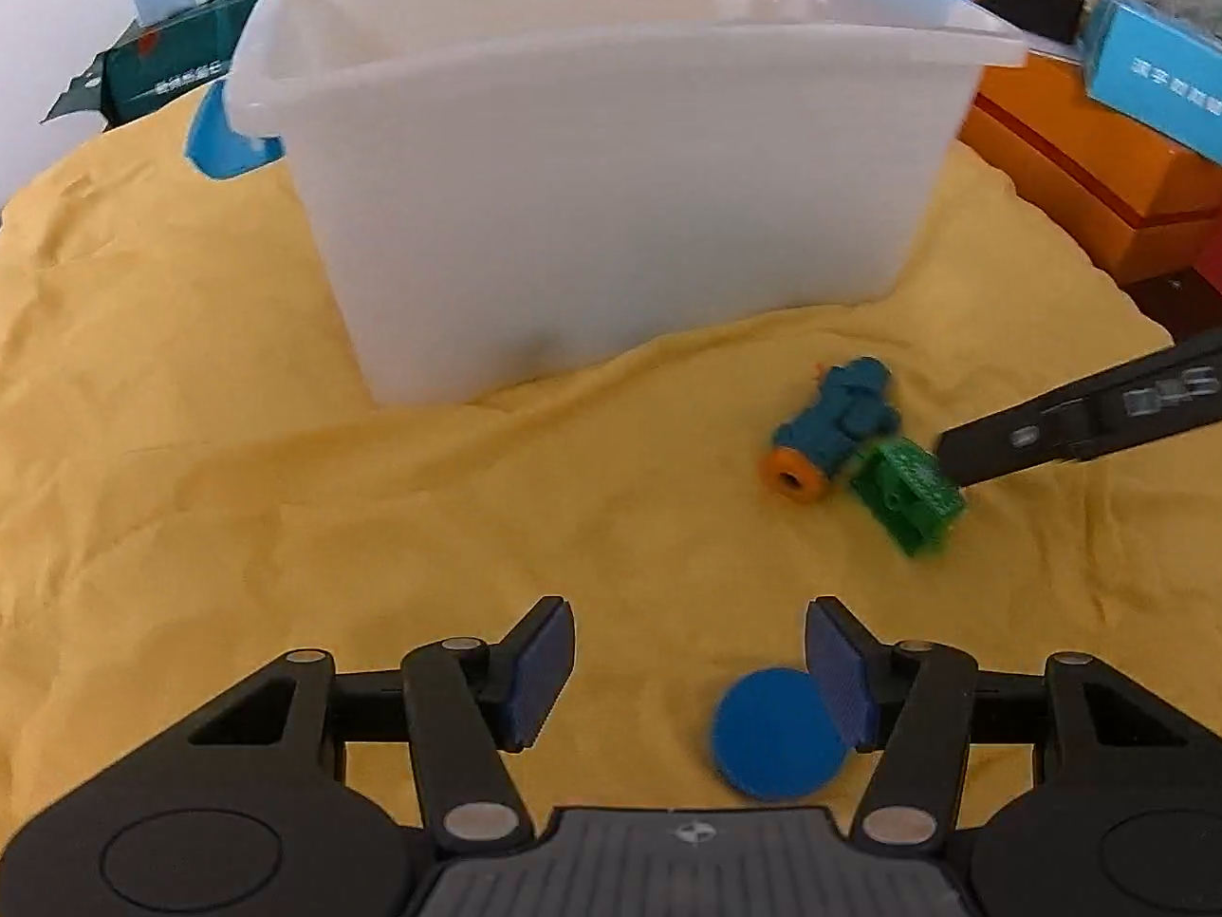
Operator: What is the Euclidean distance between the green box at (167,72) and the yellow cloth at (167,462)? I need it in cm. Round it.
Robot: 39
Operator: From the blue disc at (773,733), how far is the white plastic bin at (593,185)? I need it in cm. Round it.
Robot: 17
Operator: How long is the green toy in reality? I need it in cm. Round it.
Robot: 4
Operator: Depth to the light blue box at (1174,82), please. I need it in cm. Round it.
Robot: 28
